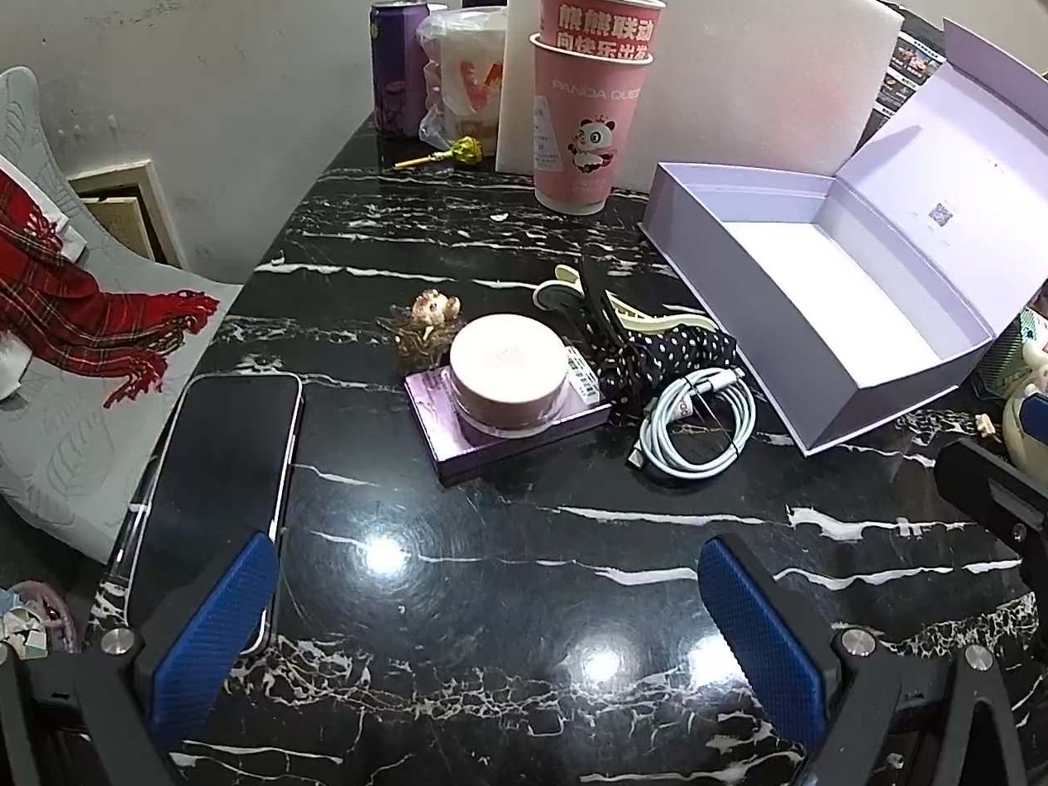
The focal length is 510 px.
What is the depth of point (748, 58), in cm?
30.7
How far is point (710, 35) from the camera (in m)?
0.300
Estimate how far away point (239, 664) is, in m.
0.165
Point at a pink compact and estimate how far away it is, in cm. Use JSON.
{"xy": [505, 361], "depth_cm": 21.1}
